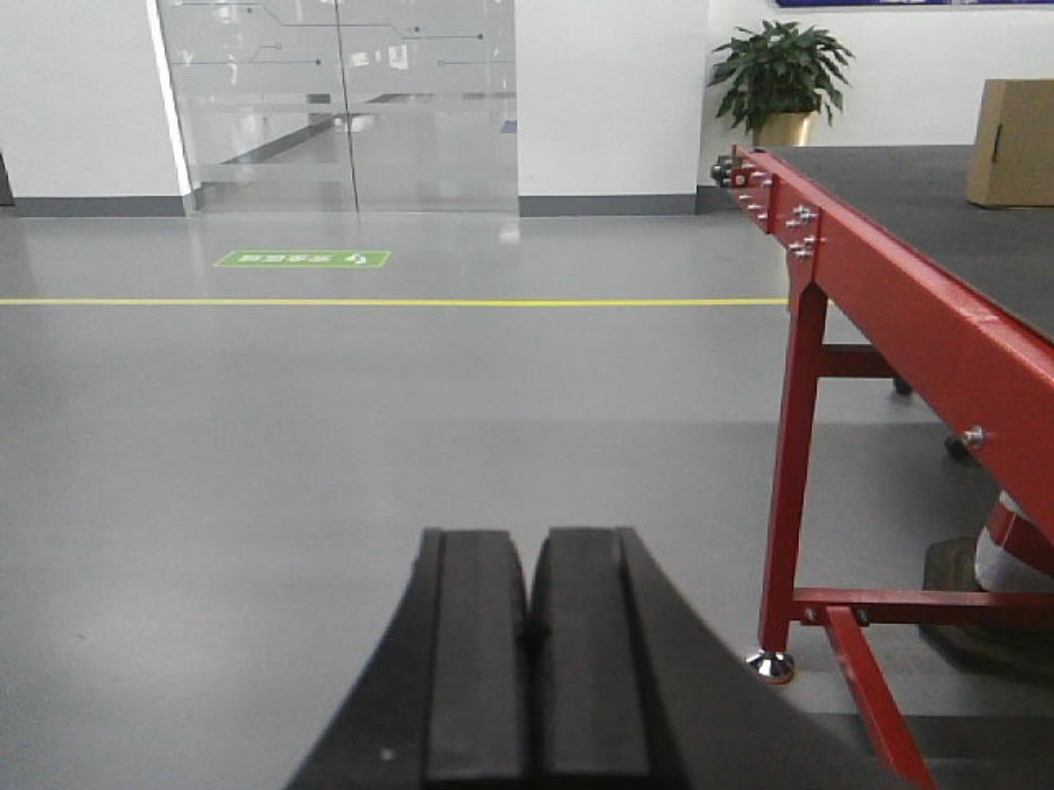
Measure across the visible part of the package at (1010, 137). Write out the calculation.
Physical span ≈ 17.1 cm
Endpoints: (1010, 79), (1010, 206)
Apparent span = 206 − 79 = 127 px
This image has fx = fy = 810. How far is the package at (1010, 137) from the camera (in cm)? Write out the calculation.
Depth = focal length × physical span ÷ apparent span = 810 × 17.1 ÷ 127 = 109.1 cm
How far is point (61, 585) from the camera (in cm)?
156.3
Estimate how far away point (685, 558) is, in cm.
160.3
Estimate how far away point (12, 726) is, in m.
1.261
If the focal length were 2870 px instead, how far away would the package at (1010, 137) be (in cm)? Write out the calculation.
Depth = focal length × physical span ÷ apparent span = 2870 × 17.1 ÷ 127 = 386.4 cm
